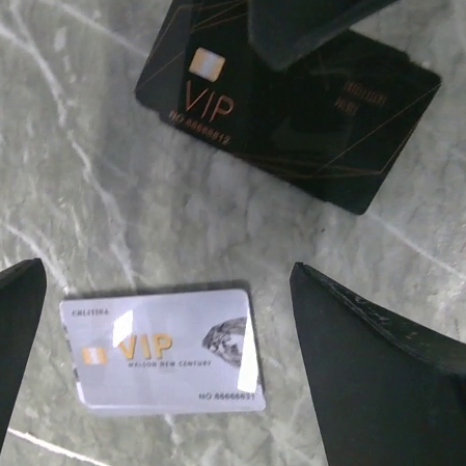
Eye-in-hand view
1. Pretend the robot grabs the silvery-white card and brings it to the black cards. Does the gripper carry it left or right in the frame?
right
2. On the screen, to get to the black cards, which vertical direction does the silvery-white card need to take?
up
